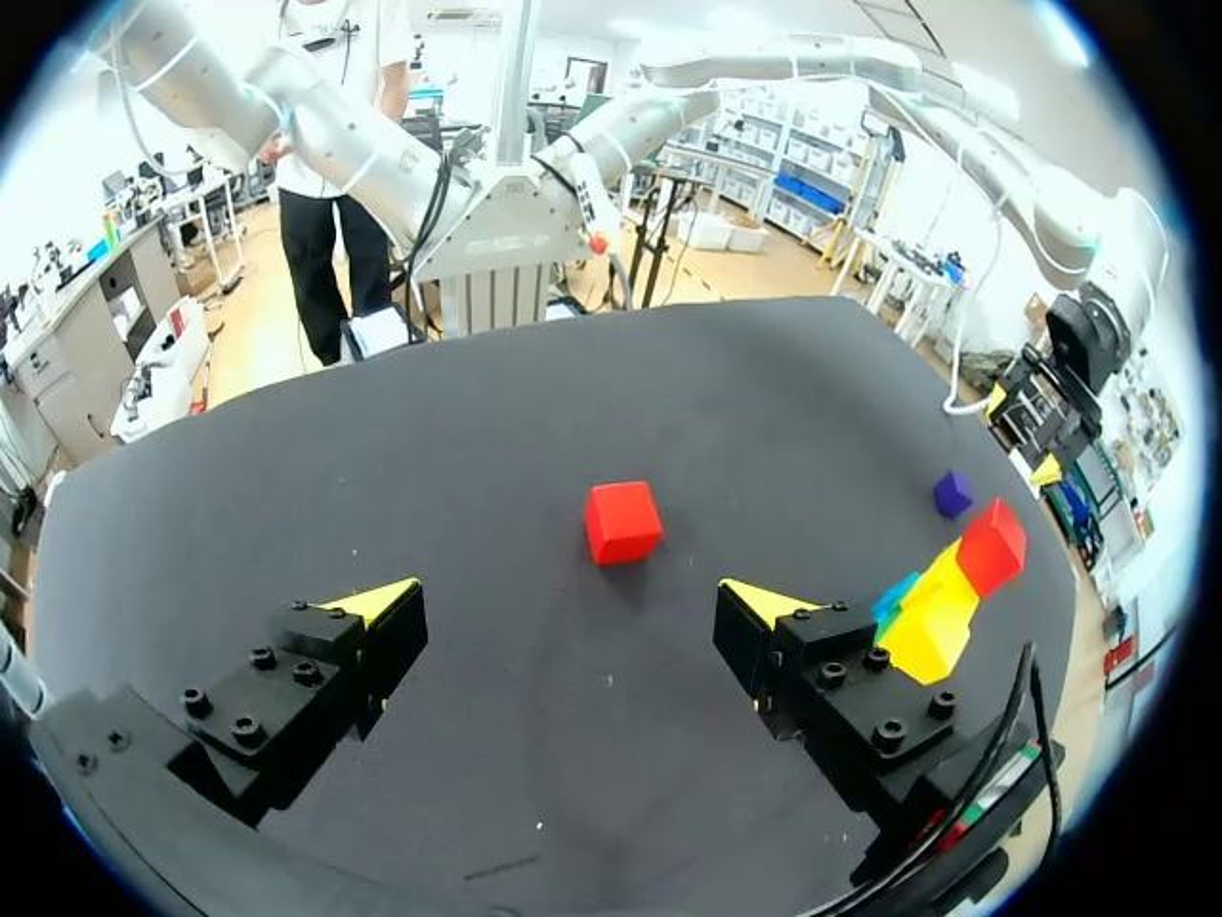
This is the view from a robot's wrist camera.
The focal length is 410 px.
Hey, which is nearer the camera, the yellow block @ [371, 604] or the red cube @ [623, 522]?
the yellow block
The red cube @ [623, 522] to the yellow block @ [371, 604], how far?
~12.7 centimetres
